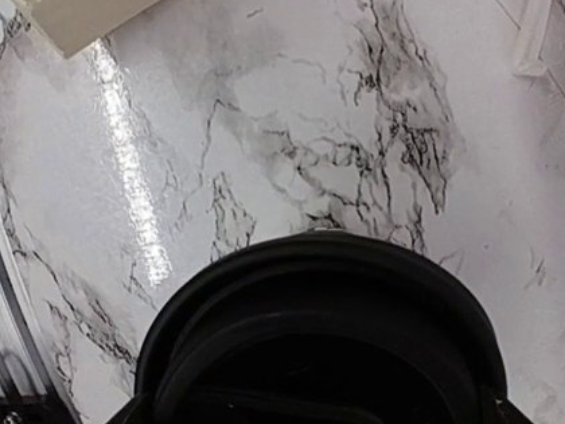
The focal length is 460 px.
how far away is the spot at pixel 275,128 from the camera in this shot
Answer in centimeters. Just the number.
20
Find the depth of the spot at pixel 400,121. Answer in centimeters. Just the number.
20
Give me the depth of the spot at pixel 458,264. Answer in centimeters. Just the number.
21
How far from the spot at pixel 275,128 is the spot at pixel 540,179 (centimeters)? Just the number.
13
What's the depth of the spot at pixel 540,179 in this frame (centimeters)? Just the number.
20
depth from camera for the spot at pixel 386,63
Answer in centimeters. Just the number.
19
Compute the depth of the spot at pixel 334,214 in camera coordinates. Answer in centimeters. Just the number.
21
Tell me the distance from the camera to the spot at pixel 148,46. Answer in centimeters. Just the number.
19
